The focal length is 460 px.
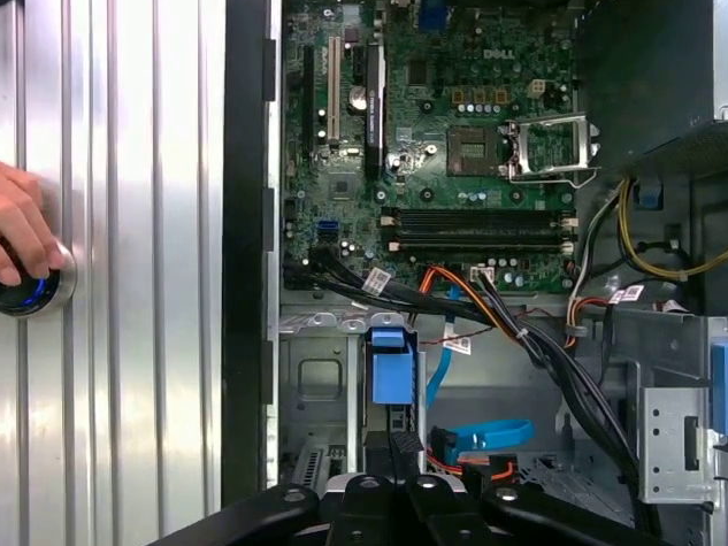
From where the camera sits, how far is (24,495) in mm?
391

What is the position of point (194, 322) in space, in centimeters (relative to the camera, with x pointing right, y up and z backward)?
(-14.8, -4.3, -39.9)

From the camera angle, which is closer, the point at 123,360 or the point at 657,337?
the point at 657,337

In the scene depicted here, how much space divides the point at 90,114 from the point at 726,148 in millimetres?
493

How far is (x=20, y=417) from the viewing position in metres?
0.392

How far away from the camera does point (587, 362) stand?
34.2 centimetres

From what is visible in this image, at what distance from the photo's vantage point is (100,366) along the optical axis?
396 mm

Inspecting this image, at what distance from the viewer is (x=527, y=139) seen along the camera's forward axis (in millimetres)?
389

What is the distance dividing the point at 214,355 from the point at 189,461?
9.6cm

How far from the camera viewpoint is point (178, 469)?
15.56 inches

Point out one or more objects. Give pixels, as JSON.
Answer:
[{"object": "blue flat wire", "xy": [493, 438]}]

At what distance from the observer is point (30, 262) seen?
0.348 meters

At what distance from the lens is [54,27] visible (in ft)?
1.318

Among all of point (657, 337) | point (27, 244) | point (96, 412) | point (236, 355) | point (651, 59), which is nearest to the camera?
point (236, 355)

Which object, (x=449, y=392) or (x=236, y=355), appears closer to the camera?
(x=236, y=355)

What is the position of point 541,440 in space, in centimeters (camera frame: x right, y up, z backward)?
(15.6, -14.8, -40.0)

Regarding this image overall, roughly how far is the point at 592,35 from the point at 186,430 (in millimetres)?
481

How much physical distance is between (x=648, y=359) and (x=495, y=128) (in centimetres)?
21.6
